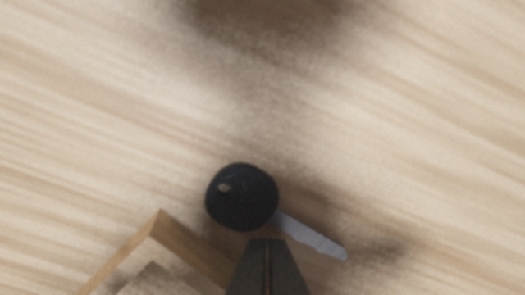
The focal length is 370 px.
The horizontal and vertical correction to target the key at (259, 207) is 0.2 cm left and 1.5 cm up.
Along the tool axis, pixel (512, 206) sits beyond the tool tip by 0.5 cm.
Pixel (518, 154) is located 8.2 cm from the end effector's fingertips.
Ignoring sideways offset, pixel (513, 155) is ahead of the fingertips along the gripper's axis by 0.5 cm.
